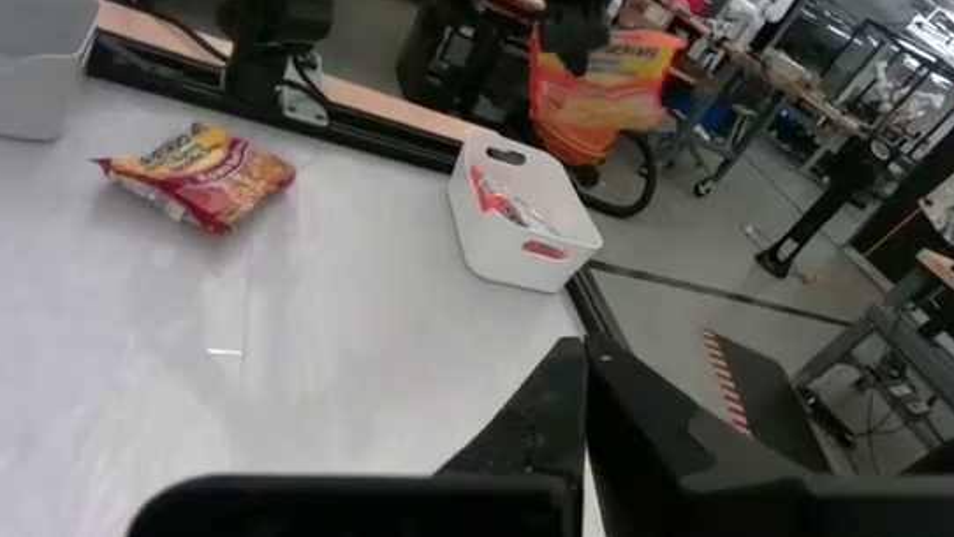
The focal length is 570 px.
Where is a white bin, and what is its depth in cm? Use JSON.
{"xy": [527, 257], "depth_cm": 59.8}
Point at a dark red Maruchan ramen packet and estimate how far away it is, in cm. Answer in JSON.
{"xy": [206, 176], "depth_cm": 47.2}
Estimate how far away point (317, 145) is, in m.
0.646
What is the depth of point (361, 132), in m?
0.686
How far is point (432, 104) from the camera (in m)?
2.991
